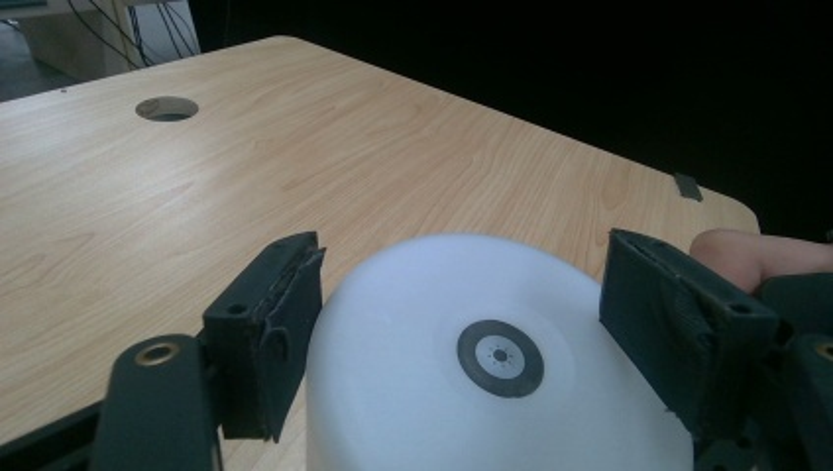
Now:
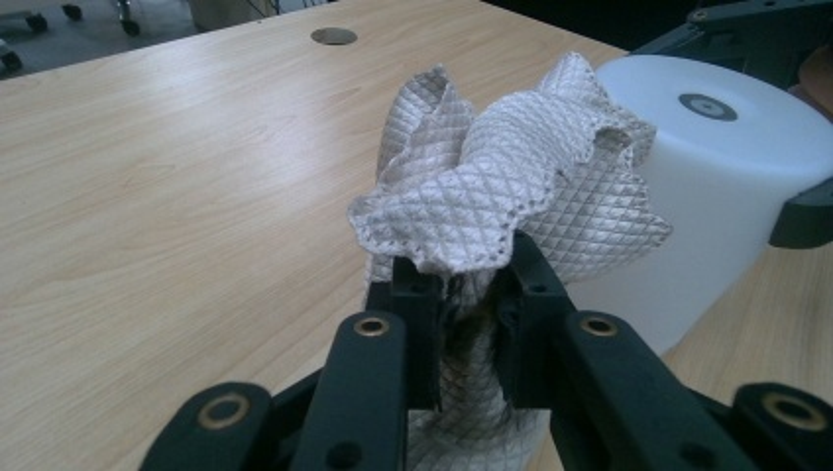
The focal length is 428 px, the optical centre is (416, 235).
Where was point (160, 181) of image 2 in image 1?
out of view
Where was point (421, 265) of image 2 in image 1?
moved
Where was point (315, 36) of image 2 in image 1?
[142, 108]
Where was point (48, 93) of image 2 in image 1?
out of view
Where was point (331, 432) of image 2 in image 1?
on the gripper
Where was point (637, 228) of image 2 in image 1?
out of view
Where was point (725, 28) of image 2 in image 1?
moved
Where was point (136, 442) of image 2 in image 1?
out of view
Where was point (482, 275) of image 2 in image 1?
out of view
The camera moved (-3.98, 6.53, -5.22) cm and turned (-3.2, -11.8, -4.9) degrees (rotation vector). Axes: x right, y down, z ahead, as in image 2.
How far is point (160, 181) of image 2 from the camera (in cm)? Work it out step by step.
Match in image 1: out of view, so can't triangulate
Depth ≈ 27.0 cm
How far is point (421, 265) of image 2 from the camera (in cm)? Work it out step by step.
Match in image 1: it moved, so can't triangulate
Depth ≈ 8.0 cm
